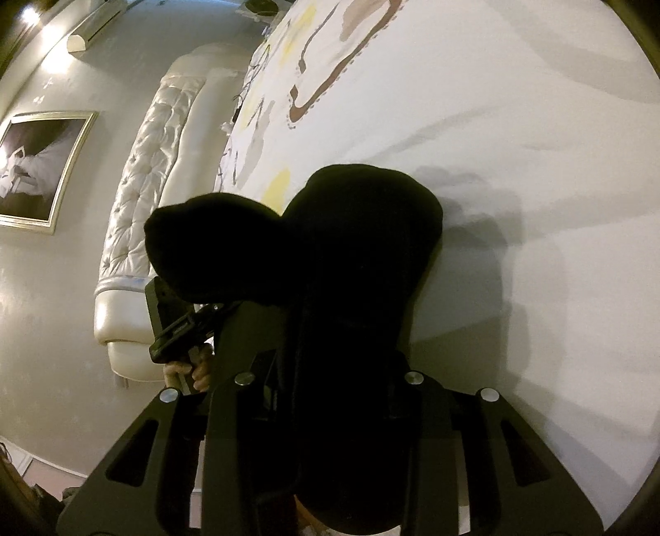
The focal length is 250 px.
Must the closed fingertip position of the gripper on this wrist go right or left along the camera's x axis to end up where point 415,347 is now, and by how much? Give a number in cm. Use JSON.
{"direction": "right", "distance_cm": 3.9}

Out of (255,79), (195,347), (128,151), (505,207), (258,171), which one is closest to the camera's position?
(505,207)

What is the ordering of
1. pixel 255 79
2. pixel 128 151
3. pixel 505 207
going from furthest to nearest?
1. pixel 128 151
2. pixel 255 79
3. pixel 505 207

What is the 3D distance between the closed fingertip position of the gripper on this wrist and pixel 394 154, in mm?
109

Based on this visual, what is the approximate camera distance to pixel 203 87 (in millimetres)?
1044

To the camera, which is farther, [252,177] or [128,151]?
[128,151]

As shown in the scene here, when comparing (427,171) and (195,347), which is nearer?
(427,171)

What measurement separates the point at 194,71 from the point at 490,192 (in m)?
1.73

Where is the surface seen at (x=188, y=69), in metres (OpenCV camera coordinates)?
(-0.862, -1.210, 1.016)

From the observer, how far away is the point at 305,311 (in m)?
0.09

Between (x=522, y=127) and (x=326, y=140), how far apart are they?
176mm

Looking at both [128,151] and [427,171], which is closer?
[427,171]

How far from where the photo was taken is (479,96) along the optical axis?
0.08 metres

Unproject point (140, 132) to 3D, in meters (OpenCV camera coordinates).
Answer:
(-1.051, -0.744, 0.966)

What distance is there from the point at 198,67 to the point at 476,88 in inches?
67.34

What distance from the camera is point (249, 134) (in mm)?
628

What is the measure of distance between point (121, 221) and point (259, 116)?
88.2 centimetres

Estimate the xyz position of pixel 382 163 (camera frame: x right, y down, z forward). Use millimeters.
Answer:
(32, -64, 144)

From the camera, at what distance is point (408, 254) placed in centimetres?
10.3

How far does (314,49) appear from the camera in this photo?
29.2 cm

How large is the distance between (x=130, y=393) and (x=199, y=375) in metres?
1.09

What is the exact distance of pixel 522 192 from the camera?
7.2cm

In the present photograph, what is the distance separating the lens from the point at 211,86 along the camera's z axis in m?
1.05

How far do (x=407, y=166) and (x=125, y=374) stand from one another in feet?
4.04

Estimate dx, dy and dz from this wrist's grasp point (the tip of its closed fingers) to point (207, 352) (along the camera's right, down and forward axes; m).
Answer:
(-0.179, 0.087, 0.195)

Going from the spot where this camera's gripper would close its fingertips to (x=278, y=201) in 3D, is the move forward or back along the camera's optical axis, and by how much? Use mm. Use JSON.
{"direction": "forward", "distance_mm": 176}

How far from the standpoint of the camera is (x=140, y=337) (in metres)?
0.79
